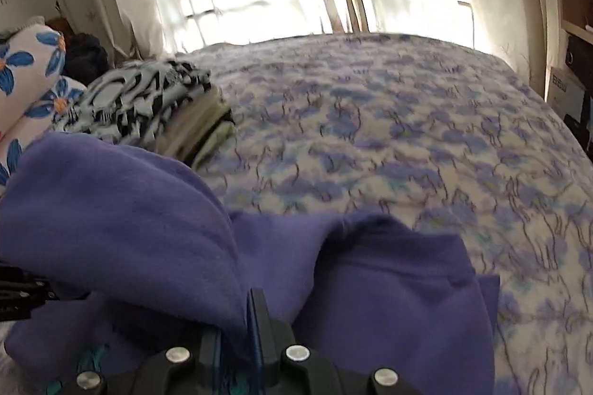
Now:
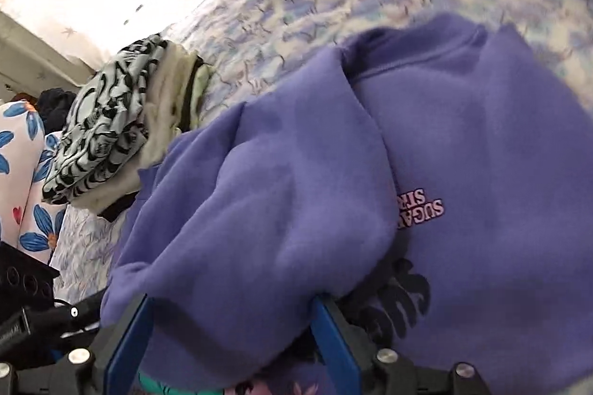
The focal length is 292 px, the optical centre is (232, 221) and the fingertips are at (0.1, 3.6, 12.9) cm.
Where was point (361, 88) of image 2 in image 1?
[340, 274]
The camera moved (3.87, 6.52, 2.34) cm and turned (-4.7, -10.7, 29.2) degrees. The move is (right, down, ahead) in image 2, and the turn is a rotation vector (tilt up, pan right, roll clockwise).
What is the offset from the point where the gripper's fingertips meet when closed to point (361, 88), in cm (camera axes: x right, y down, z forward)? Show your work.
In image 1: (340, 274)
Lens distortion: too large to triangulate
Depth ≈ 18.8 cm
Right of the camera ≈ 9.7 cm
Down from the camera ≈ -10.0 cm
From the fingertips = (right, down, depth) − fingertips = (9.7, -10.0, 18.8) − (0.1, 3.6, 12.9) = (9.6, -13.6, 5.9) cm
Between the fingers? no
